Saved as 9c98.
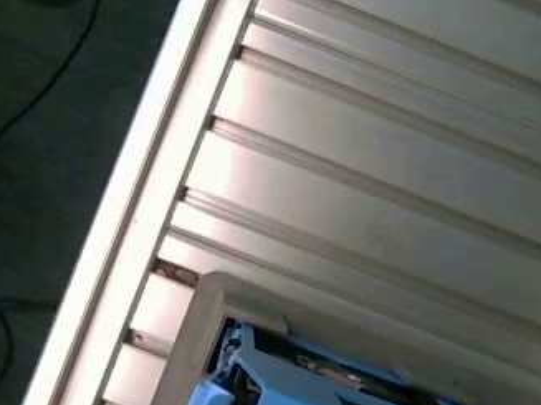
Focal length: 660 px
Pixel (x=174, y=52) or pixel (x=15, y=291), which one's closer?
pixel (x=174, y=52)
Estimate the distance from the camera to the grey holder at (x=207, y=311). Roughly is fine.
330 mm
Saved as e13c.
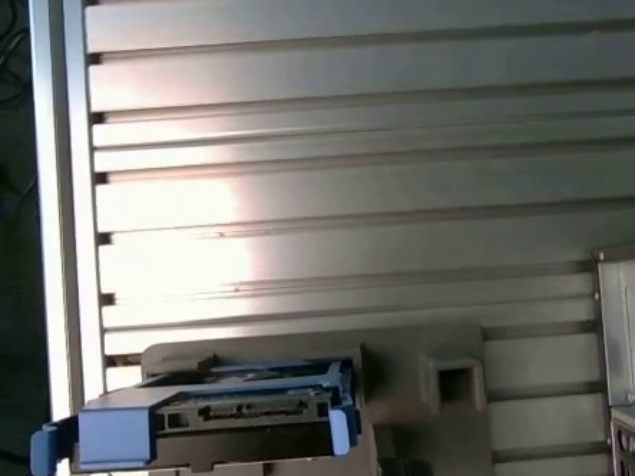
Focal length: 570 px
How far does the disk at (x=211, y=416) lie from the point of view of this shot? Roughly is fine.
216 mm
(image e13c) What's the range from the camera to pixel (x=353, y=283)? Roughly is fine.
369 mm
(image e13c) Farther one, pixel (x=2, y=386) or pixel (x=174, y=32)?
pixel (x=2, y=386)
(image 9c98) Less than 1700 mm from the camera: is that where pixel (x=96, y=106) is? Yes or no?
yes
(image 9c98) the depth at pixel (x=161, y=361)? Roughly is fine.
338 mm
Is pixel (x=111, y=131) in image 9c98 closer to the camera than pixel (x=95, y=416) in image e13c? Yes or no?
no
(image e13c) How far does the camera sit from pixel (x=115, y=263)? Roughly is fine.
382 mm
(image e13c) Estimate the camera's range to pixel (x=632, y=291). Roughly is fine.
333 mm
